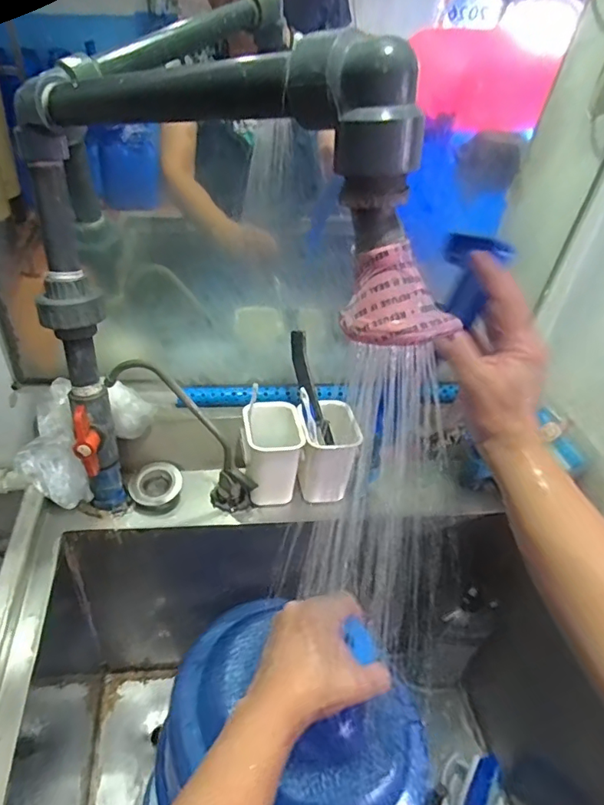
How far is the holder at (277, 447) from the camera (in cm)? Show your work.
Opposite edges: (270, 401), (277, 506)
Real size ≈ 13.5 cm
Size in pixels = √((277 − 270)² + (506 − 401)²) = 105 px
Focal length ≈ 520 px
Depth = focal length × real size / size in pixels = 520 × 13.5 / 105 = 66.9 cm
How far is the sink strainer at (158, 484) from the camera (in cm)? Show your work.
Opposite edges: (127, 486), (182, 486)
Real size ≈ 7.4 cm
Size in pixels = 182 − 127 = 55 px
Depth = focal length × real size / size in pixels = 520 × 7.4 / 55 = 70.0 cm
